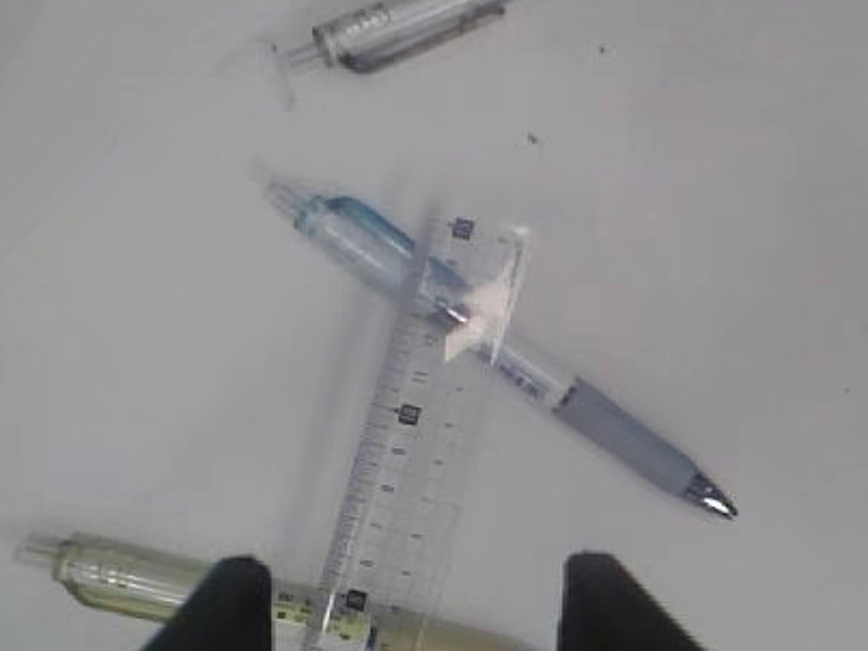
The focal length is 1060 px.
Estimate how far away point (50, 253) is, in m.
0.28
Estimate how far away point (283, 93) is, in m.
0.28
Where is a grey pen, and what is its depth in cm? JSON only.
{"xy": [401, 26], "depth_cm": 27.3}
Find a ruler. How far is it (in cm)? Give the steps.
Location: (390, 539)
Edge pixels: (343, 500), (449, 531)
Size in pixels = √((449 - 343)² + (531 - 500)²) = 110 px
Physical size ≈ 2.9 cm
Depth = focal length · physical size / size in pixels = 1060 · 2.9 / 110 = 27.9 cm
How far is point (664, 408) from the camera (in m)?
0.28
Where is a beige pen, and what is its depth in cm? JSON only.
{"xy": [115, 576], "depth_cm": 27.3}
